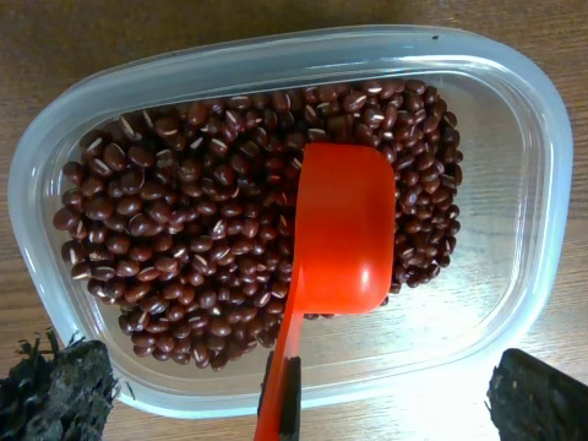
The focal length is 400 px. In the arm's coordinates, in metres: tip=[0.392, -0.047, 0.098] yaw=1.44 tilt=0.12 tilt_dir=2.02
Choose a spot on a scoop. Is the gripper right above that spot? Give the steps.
Scoop: at (344, 216)
Where the gripper would land: (294, 272)
Offset right in the image ≈ 0.015 m
Offset up in the image ≈ 0.025 m
Image right, in the arm's axes = (cos(yaw), sin(yaw)) = (cos(1.44), sin(1.44)) = (0.130, 0.991)
Image up, in the arm's axes = (-sin(yaw), cos(yaw)) = (-0.991, 0.130)
Move = offset right × image right + offset up × image up = 0.015 × (0.130, 0.991) + 0.025 × (-0.991, 0.130) = (-0.023, 0.018) m
New position = tip + move = (0.392, -0.047) + (-0.023, 0.018) = (0.369, -0.029) m
Length of the move = √((-0.023)² + 0.018²) = 0.029 m
Lined up (within 0.02 m)? 0.029 ≥ 0.02, so no
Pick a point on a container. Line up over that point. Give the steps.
Container: at (435, 337)
Where the gripper would land: (294, 272)
Offset right in the image ≈ 0.085 m
Offset up in the image ≈ -0.080 m
Image right, in the arm's axes = (cos(yaw), sin(yaw)) = (cos(1.44), sin(1.44)) = (0.130, 0.991)
Image up, in the arm's axes = (-sin(yaw), cos(yaw)) = (-0.991, 0.130)
Move = offset right × image right + offset up × image up = 0.085 × (0.130, 0.991) + (-0.080) × (-0.991, 0.130) = (0.090, 0.074) m
New position = tip + move = (0.392, -0.047) + (0.090, 0.074) = (0.482, 0.027) m
Length of the move = √(0.090² + 0.074²) = 0.117 m
Lined up already (within 0.02 m)? 0.117 ≥ 0.02, so no
